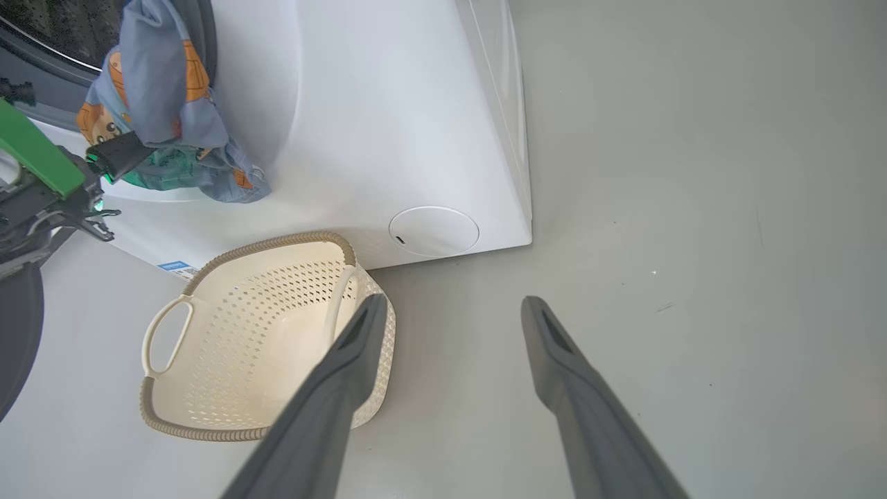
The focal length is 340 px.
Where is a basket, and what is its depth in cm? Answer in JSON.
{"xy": [272, 296], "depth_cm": 51.6}
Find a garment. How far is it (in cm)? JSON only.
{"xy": [155, 102], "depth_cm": 22.3}
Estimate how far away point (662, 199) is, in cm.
39.3
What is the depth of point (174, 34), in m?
0.224
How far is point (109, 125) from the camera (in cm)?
27.9
